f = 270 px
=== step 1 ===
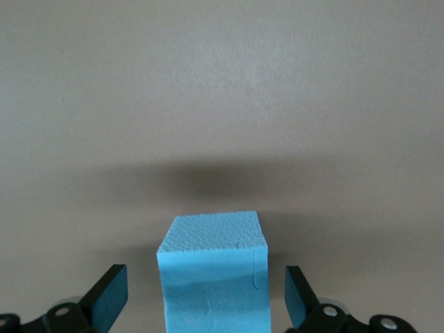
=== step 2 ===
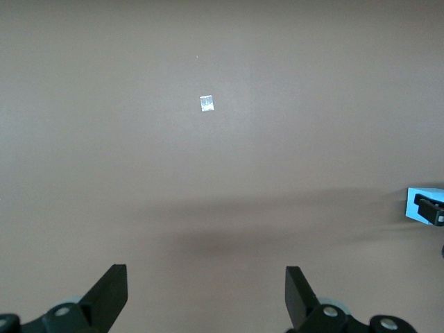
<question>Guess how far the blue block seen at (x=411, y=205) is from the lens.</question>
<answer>About 54.1 centimeters.</answer>
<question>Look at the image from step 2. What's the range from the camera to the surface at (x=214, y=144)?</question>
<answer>The surface at (x=214, y=144) sits about 54.3 centimeters away.</answer>
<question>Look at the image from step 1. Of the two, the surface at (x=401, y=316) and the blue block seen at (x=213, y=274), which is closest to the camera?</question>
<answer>The blue block seen at (x=213, y=274), I think.</answer>
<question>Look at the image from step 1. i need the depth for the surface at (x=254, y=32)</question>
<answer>Estimated at 16.9 centimeters.</answer>
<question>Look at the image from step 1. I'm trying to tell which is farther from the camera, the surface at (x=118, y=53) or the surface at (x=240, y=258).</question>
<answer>It's the surface at (x=118, y=53).</answer>
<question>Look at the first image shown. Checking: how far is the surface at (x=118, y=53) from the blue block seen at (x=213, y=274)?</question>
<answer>Close to 14.7 centimeters.</answer>
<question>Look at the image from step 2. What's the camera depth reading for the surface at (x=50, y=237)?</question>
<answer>That's 56.9 centimeters.</answer>
